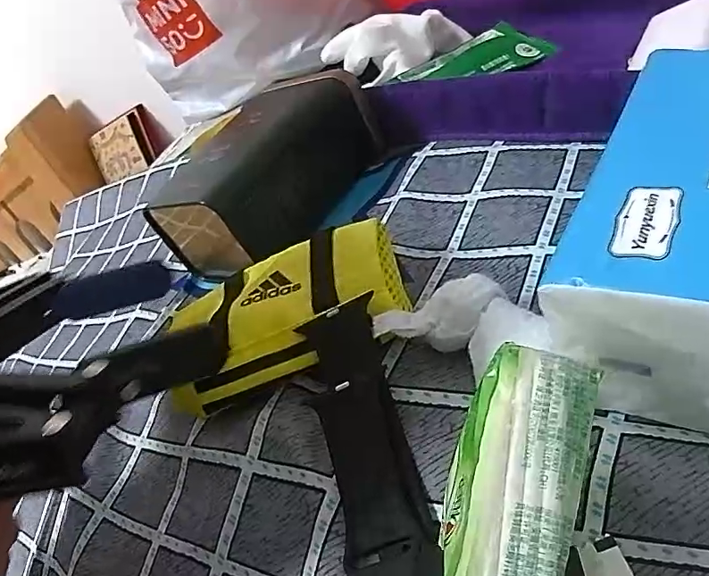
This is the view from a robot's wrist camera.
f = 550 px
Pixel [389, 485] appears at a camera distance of 16 cm.
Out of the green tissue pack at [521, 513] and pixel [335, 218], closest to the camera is the green tissue pack at [521, 513].
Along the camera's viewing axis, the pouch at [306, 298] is 22 cm out.
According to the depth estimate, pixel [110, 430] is 27 cm from the camera.
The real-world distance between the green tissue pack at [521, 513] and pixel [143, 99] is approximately 99 cm.
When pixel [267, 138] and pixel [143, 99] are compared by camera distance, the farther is pixel [143, 99].
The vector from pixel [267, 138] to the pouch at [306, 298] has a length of 11 cm.
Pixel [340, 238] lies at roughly 24 cm from the camera.
